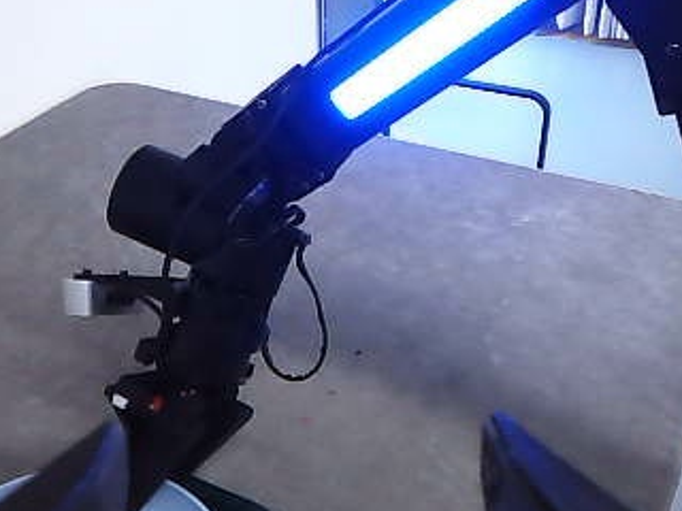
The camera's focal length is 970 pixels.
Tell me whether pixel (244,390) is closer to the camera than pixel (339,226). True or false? true
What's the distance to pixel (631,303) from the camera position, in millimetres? 855 millimetres
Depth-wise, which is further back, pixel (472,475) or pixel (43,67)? pixel (43,67)
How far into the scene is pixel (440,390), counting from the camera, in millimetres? 757 millimetres
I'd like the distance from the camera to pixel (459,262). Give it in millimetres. 910 millimetres
